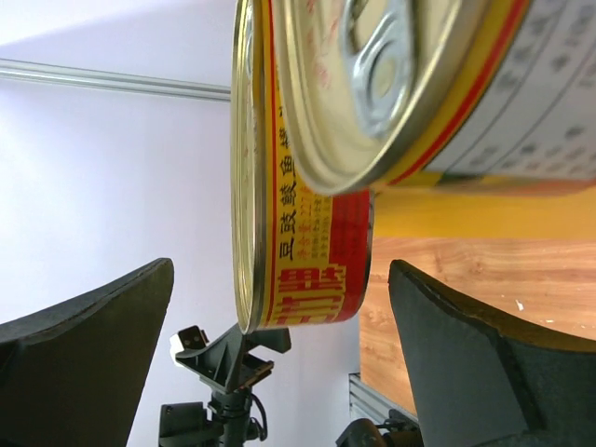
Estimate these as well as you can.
what's the real distance point (96, 364) to point (308, 409)
[1] 93.4 cm
[2] 148.7 cm
1
how far away is point (403, 321) from point (521, 383)
[1] 6.8 cm
[2] 13.0 cm
1
camera to point (308, 409) longer than camera to point (96, 364)?
[1] No
[2] Yes
2
Depth-wise, which is further back, point (389, 381) or point (403, 321)?
[1] point (389, 381)
[2] point (403, 321)
1
How far away from the viewer does point (521, 383) sit?
[1] 2.0 cm
[2] 6.3 cm
[3] 3.5 cm
2
please estimate depth for point (176, 319)
[1] 84.8 cm
[2] 52.3 cm
[3] 223.1 cm
[4] 137.6 cm
1
